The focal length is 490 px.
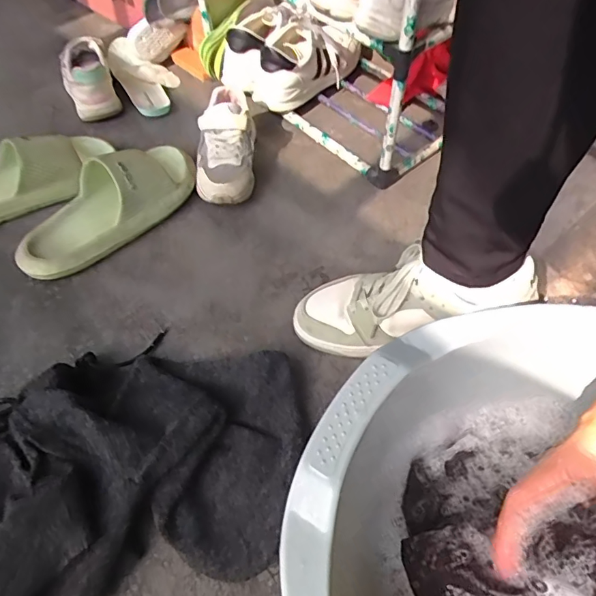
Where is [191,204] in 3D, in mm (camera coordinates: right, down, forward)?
(-146, -128, 667)

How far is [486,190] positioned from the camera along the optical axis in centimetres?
35.6

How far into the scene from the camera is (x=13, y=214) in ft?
2.120

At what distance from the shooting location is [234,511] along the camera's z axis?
1.437ft

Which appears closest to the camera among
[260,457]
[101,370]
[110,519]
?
[110,519]

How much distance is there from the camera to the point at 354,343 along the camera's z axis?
0.519 meters

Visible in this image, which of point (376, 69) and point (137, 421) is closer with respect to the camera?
point (137, 421)

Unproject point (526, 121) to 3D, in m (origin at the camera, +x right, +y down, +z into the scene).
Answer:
(0.139, -0.108, 0.297)

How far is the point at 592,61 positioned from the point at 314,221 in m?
0.419

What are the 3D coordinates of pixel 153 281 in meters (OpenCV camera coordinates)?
(-0.179, -0.020, 0.603)

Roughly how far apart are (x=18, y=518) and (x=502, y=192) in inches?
17.73

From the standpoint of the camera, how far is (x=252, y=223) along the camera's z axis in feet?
2.154

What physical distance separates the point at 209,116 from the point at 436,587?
1.955 ft

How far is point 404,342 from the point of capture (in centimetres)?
35.0

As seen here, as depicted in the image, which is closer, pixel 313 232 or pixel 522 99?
pixel 522 99

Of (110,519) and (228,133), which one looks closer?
(110,519)

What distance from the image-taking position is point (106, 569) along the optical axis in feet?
1.304

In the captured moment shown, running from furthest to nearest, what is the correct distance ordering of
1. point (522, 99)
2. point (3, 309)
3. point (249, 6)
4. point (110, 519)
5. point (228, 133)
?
point (249, 6), point (228, 133), point (3, 309), point (110, 519), point (522, 99)

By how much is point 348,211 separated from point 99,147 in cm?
37.6

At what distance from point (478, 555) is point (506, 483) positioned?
0.320ft

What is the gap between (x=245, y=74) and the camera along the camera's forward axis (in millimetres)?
773

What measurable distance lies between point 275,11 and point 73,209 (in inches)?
18.49

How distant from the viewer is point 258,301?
57.6cm
